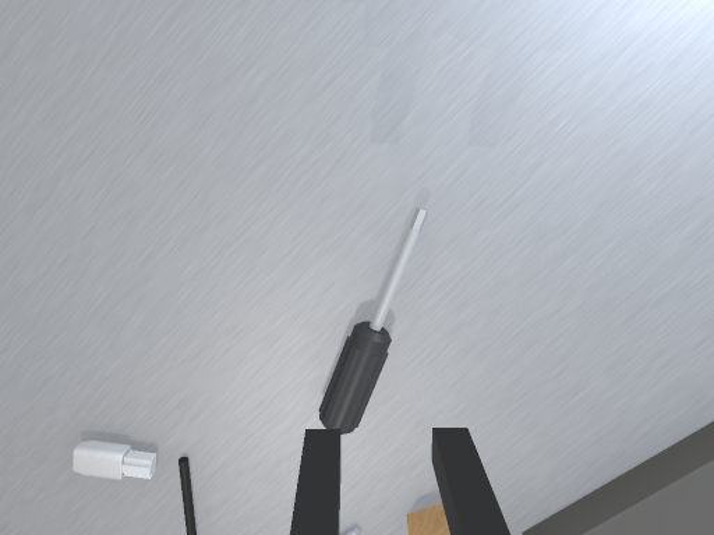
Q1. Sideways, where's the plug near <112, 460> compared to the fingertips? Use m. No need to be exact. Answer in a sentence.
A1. Laterally, the plug near <112, 460> lies away from the gripper tips by 0.14 metres left.

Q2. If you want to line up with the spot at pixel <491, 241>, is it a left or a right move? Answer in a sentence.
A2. In this image, the spot at pixel <491, 241> sits on the gripper's right.

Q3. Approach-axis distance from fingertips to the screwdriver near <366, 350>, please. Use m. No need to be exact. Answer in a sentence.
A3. To be level with the screwdriver near <366, 350>, the gripper must still advance 0.10 metres.

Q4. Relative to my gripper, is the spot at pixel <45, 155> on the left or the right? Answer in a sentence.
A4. With respect to the fingers, the spot at pixel <45, 155> is located on the left.

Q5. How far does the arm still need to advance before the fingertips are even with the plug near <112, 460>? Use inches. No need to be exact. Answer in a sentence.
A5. The gripper's remaining advance to be level with the plug near <112, 460> is 4 inches.

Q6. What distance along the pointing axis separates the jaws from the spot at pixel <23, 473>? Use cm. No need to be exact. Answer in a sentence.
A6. Moving straight along its axis, the tool tip reaches the level of the spot at pixel <23, 473> after 12 centimetres.

